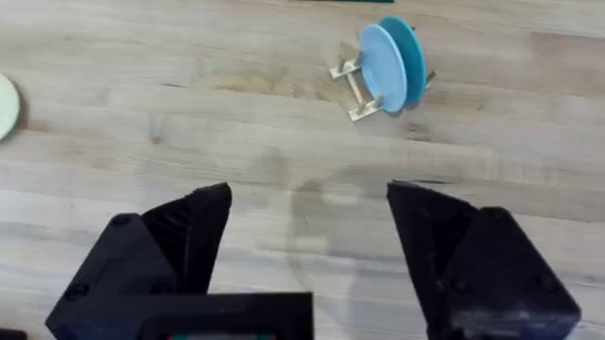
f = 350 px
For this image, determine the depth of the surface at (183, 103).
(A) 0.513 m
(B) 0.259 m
A
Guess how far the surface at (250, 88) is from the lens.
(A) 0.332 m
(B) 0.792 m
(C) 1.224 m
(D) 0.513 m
D
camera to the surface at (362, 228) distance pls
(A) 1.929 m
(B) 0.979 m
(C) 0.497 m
C
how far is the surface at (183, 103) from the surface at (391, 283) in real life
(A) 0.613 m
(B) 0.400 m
B
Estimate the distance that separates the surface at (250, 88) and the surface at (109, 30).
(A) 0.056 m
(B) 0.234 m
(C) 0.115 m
B
